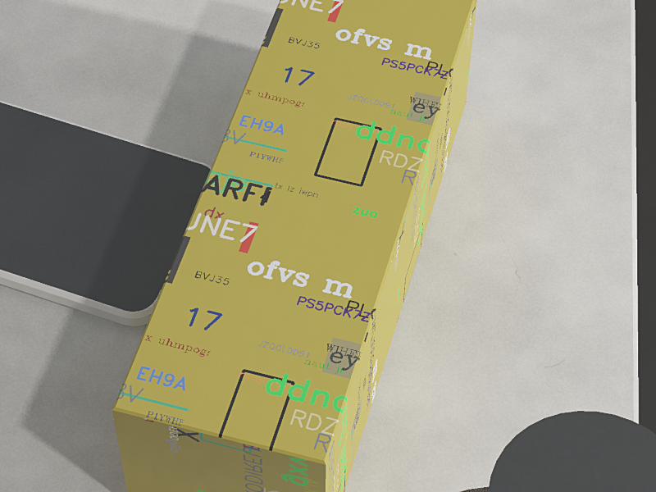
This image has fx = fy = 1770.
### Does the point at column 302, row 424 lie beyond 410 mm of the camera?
yes

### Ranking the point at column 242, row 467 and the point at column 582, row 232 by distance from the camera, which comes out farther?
the point at column 582, row 232

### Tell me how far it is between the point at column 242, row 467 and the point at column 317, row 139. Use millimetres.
121 mm

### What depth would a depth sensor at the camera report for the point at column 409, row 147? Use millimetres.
601 mm

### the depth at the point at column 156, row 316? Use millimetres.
561 mm

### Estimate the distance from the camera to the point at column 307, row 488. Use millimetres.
547 mm

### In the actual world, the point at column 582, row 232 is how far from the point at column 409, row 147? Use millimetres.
95 mm

